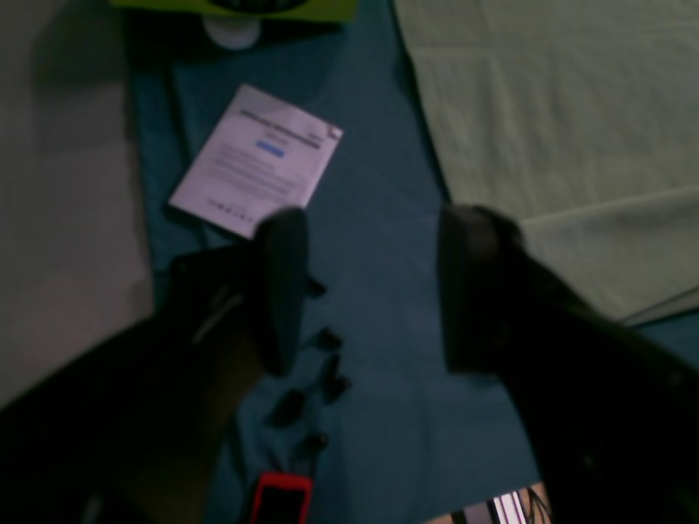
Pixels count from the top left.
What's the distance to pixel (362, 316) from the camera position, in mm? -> Depth: 242 mm.
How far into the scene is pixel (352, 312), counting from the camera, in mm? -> 242 mm from the camera.
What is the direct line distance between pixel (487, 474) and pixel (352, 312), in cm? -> roughly 12.7 cm
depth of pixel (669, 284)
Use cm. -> Around 26.0 cm.
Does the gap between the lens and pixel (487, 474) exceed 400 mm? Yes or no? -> No.
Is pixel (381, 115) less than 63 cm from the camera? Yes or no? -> Yes.
